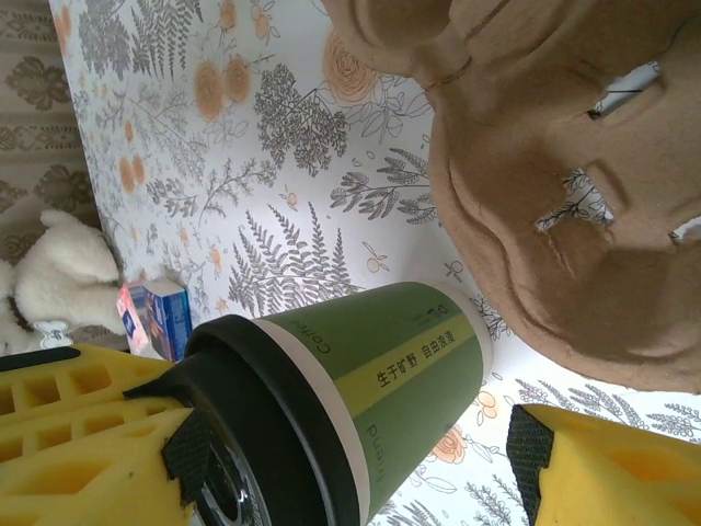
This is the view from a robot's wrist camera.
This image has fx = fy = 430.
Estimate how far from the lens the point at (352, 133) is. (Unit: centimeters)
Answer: 22.2cm.
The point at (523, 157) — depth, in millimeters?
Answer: 147mm.
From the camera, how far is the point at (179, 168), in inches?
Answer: 14.7in.
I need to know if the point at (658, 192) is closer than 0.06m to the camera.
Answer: No.
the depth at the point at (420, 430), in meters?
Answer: 0.139m.
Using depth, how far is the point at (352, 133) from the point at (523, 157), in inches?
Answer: 3.9in.
